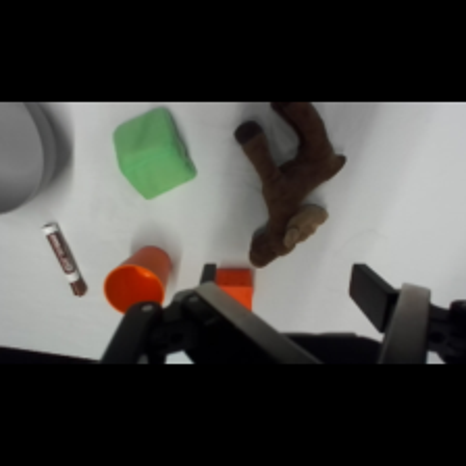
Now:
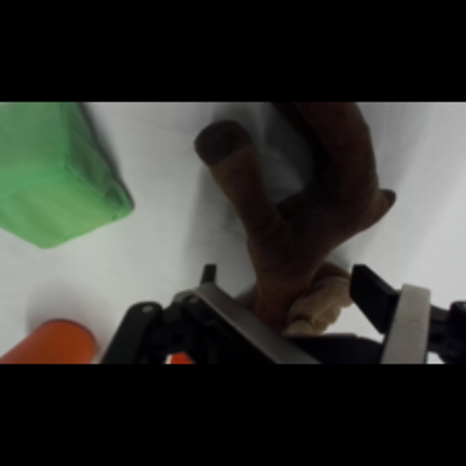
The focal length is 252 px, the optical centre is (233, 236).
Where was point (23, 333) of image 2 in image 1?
[128, 255]
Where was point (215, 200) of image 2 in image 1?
[242, 167]
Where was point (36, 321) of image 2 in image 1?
[136, 246]
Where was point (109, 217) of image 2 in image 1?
[183, 179]
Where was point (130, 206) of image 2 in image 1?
[195, 173]
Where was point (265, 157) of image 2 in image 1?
[270, 140]
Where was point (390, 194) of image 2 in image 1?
[342, 157]
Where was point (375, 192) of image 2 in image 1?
[331, 155]
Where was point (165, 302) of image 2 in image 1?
[212, 233]
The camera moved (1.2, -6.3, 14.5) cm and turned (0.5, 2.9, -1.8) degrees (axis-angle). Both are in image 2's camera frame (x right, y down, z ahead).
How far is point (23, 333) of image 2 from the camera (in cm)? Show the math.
Same point in image 1: (128, 255)
Lens distortion: small
Corrected for the turn = (128, 255) rotated by (-0.5, -2.9, 1.8) degrees = (112, 254)
Parallax in x = 112 - 23 = 89 px
Pixels from centre = 112 - 233 = -121 px
Depth = (focal length * move right - pixels from centre * move ahead) / parallax = (252 * 1.2 - (-121) * 14.5) / 89 = (302.4 - (-1754.5)) / 89 = 2056.9 / 89 = 23.1 cm
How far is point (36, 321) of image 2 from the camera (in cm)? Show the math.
Same point in image 1: (136, 246)
Lens distortion: small
Corrected for the turn = (136, 246) rotated by (-0.5, -2.9, 1.8) degrees = (121, 245)
Parallax in x = 121 - 36 = 85 px
Pixels from centre = 121 - 233 = -112 px
Depth = (focal length * move right - pixels from centre * move ahead) / parallax = (252 * 1.2 - (-112) * 14.5) / 85 = (302.4 - (-1624)) / 85 = 1926.4 / 85 = 22.7 cm
